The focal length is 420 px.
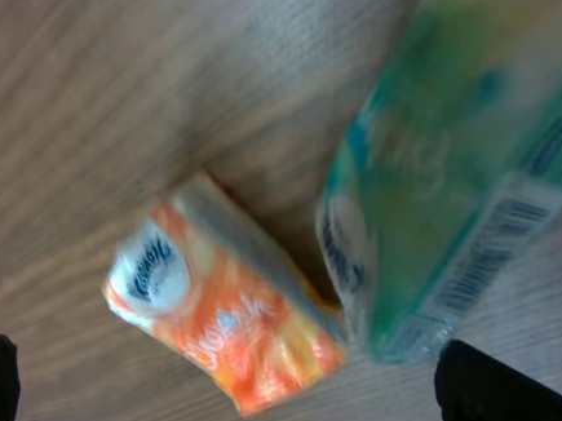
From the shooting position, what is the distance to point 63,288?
7.03 inches

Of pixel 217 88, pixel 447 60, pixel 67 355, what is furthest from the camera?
pixel 67 355

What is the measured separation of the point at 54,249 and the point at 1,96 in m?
0.07

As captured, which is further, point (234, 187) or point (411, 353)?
point (234, 187)

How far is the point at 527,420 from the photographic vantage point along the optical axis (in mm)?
70

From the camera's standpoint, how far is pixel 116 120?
5.53 inches

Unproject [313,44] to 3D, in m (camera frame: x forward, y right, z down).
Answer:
(0.121, 0.009, -0.048)

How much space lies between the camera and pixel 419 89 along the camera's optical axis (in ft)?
0.36

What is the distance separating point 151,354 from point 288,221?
9.5cm

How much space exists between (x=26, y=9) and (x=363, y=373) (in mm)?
179

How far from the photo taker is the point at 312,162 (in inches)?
5.34

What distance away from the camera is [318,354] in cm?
13.3

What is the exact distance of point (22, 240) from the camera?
0.562 ft

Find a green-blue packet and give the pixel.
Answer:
(447, 169)

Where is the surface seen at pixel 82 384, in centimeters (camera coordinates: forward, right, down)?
(20.4, -10.1, 8.9)

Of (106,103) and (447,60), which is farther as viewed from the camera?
(106,103)

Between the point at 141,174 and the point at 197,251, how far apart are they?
0.141 feet

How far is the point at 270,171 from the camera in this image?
0.14 meters
